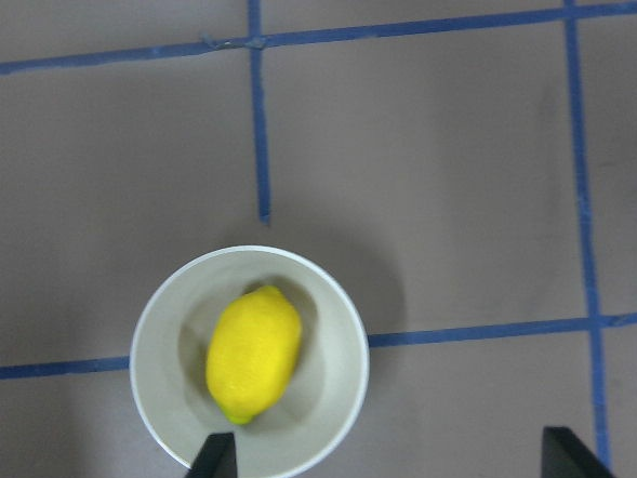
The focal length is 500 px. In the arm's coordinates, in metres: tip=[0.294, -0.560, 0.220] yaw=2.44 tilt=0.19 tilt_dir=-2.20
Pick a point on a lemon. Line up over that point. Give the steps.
Lemon: pixel (255, 340)
Where the gripper would land: (371, 360)
Gap right in the image ≈ -0.078 m
Gap up in the image ≈ 0.021 m
Image right, in the arm's axes = (cos(yaw), sin(yaw)) = (cos(2.44), sin(2.44)) = (-0.764, 0.645)
Image up, in the arm's axes = (-sin(yaw), cos(yaw)) = (-0.645, -0.764)
Move = gap right · image right + gap up · image up = -0.078 · (-0.764, 0.645) + 0.021 · (-0.645, -0.764) = (0.046, -0.066) m
Target = tip + move = (0.294, -0.560) + (0.046, -0.066) = (0.340, -0.626) m
Length of the move = √(0.046² + (-0.066)²) = 0.080 m
Lined up before the move (within 0.02 m)? 0.080 ≥ 0.02, so no
